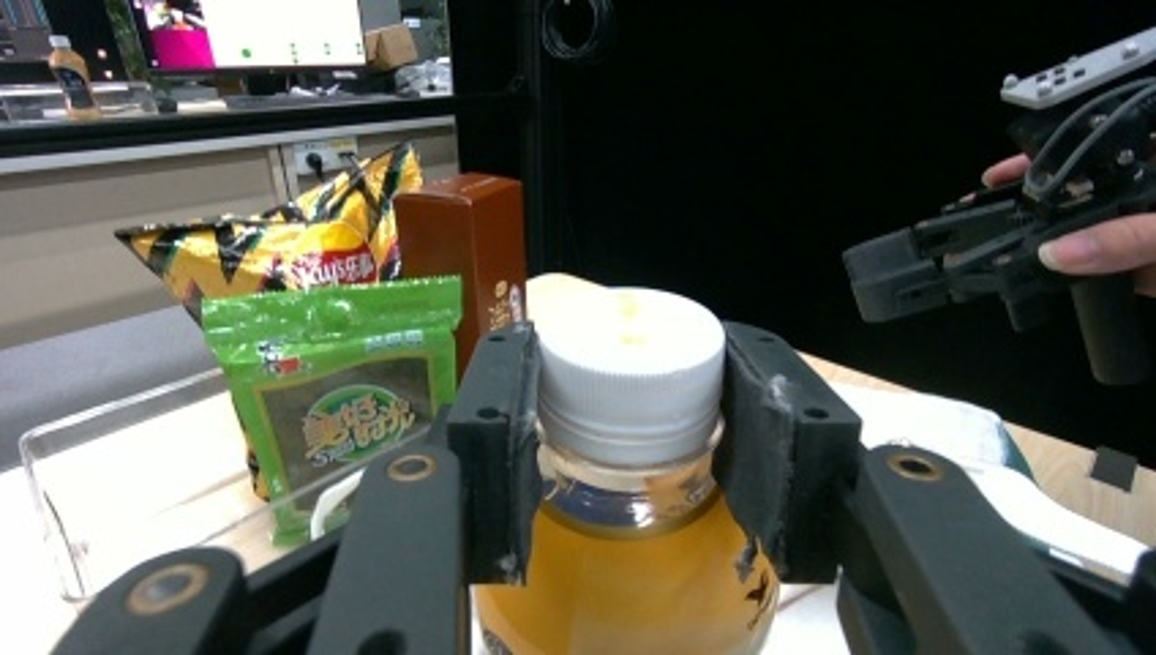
**Question:** If the robot picked up the yellow crisp bag at (320, 241), which horizontal direction would it need to carry it to reach the juice bottle at (652, 579)?
**Answer:** right

**Question:** Where is the juice bottle at (652, 579) relative to the brown carton at (459, 216) in the image, left or right?
**Answer:** right

**Question:** Determine whether the yellow crisp bag at (320, 241) is down or up from the white cap at (631, 342) in the image.
**Answer:** up

**Question:** In the robot's view, is the white cap at (631, 342) wider than 4 cm?
**Answer:** no

